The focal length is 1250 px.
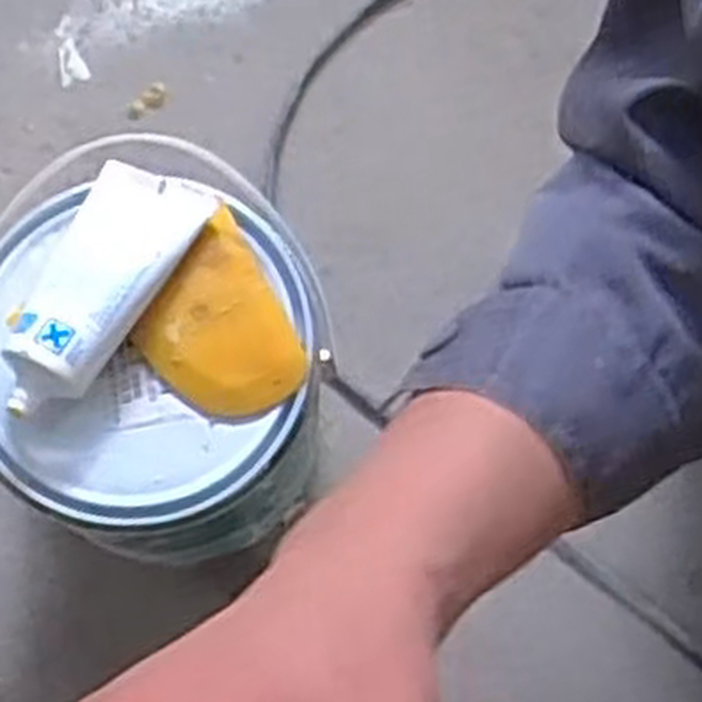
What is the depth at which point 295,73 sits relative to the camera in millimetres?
750

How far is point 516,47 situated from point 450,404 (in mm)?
454

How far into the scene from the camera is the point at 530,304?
1.219ft

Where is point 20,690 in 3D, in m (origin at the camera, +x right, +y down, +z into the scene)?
(-0.174, 0.179, 0.652)

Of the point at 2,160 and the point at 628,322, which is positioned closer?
the point at 628,322

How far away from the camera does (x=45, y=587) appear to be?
0.666 metres

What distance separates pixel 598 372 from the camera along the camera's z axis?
359 millimetres

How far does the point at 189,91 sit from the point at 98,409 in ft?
0.932

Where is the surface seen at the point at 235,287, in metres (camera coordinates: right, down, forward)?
(-0.050, -0.027, 0.533)

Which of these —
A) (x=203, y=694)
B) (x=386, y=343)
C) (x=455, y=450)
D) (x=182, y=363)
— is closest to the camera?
(x=203, y=694)

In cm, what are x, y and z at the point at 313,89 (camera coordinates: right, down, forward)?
(-2.2, -15.7, 74.7)

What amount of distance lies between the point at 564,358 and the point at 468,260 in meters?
0.373

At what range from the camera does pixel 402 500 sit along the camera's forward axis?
32.3 centimetres

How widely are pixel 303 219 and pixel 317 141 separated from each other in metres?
0.050

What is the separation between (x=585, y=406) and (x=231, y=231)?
232 mm

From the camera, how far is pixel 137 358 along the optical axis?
0.532 metres

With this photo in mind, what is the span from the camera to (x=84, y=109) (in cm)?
74.0

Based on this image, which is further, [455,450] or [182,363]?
[182,363]

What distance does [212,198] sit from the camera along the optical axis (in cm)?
55.0

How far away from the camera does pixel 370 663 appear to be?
0.270m

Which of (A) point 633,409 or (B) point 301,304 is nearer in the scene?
(A) point 633,409

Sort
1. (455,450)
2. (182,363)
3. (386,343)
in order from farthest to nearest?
1. (386,343)
2. (182,363)
3. (455,450)
